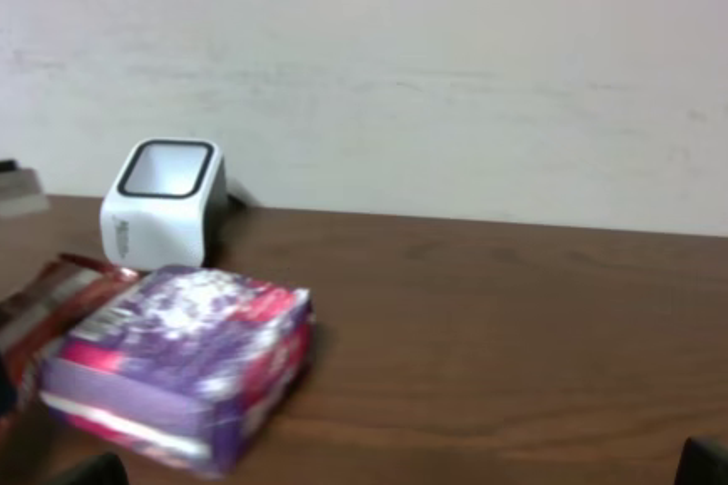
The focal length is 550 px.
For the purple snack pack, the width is twelve centimetres.
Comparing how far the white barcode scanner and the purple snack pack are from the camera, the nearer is the purple snack pack.
